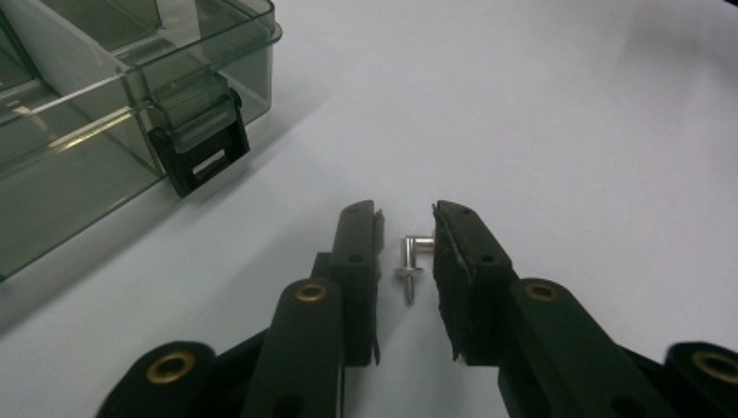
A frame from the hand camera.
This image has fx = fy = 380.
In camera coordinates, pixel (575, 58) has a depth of 0.22 m.
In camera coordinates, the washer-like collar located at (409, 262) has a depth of 0.12 m.
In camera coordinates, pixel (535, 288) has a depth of 0.07 m.
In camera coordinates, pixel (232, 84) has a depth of 0.11 m.
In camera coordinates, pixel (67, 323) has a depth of 0.09 m.
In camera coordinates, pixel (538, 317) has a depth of 0.06 m.
